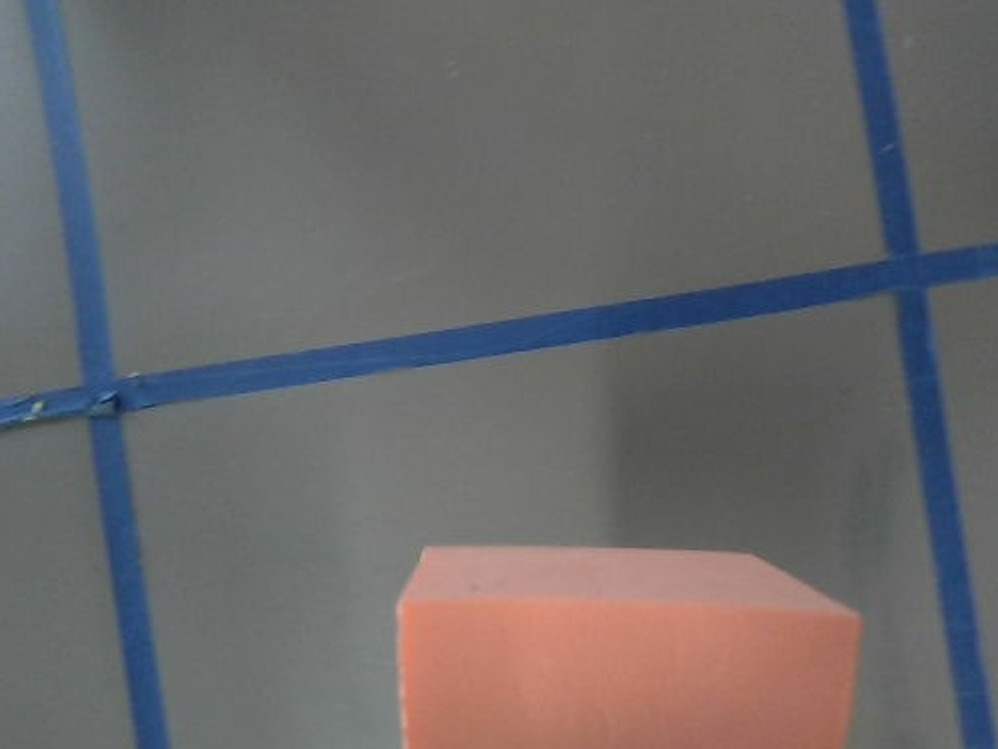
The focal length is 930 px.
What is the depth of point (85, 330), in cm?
28.1
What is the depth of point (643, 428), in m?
0.276
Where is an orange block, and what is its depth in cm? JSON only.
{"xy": [629, 715], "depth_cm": 12.3}
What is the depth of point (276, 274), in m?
0.279
